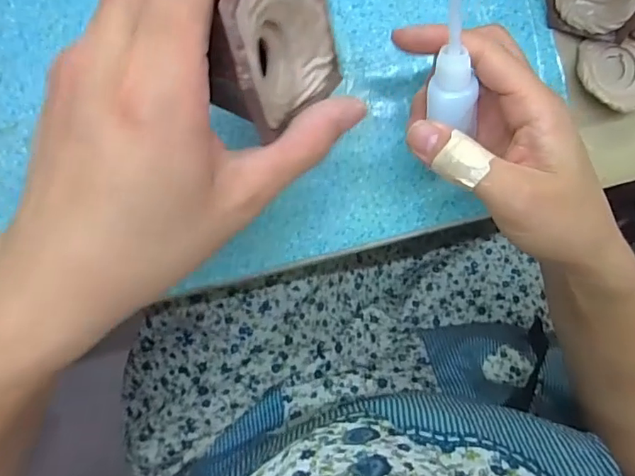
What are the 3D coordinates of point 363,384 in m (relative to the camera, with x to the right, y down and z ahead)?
(0.038, 0.104, 0.404)

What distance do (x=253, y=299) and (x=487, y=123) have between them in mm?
228

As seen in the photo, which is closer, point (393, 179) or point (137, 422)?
point (393, 179)

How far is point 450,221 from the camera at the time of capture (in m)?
0.305

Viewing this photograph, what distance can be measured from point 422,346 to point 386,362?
0.038 metres

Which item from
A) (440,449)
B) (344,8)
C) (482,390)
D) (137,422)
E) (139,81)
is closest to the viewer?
(139,81)

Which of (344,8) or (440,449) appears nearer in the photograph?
(440,449)

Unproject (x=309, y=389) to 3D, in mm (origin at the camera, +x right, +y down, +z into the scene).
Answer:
(-1, 106, 407)

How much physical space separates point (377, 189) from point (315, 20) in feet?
0.416

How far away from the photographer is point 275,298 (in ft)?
1.361

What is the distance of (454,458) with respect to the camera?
255mm

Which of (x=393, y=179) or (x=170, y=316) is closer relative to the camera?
(x=393, y=179)

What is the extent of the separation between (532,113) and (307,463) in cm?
17.2

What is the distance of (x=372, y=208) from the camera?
0.306m

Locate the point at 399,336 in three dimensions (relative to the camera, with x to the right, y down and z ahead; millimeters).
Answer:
(76, 83, 469)

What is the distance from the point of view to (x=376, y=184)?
0.996ft

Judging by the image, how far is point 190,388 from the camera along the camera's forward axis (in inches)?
16.59

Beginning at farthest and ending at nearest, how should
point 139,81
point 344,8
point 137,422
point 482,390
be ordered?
point 137,422 > point 482,390 > point 344,8 > point 139,81

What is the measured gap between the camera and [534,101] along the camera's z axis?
0.697ft

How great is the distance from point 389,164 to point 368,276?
8.25 inches

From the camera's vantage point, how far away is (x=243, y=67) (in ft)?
0.543

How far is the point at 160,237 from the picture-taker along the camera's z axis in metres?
0.172

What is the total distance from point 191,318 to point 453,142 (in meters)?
0.258
